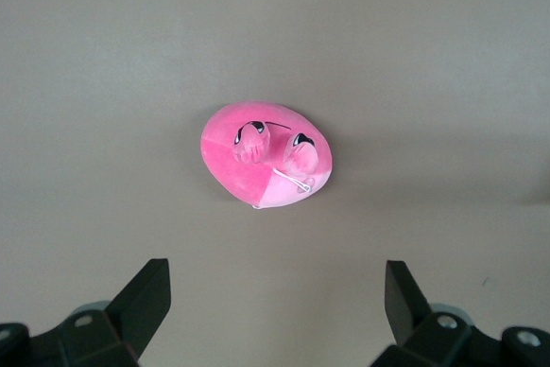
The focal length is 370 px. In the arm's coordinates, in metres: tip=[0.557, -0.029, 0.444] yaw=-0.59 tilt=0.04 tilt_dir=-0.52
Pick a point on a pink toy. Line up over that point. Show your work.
Pink toy: at (263, 149)
Going straight down, the gripper lands at: (283, 170)
Error right in the picture ≈ -0.025 m
Error up in the picture ≈ 0.030 m
Picture right, in the arm's axes = (cos(yaw), sin(yaw)) = (cos(-0.59), sin(-0.59)) = (0.831, -0.556)
Picture up, in the arm's axes = (-sin(yaw), cos(yaw)) = (0.556, 0.831)
Move = error right · picture right + error up · picture up = -0.025 · (0.831, -0.556) + 0.030 · (0.556, 0.831) = (-0.004, 0.039) m
Goal = tip + move = (0.557, -0.029) + (-0.004, 0.039) = (0.553, 0.010) m
Length of the move = √((-0.004)² + 0.039²) = 0.039 m
Lined up already (within 0.02 m)? 0.039 ≥ 0.02, so no
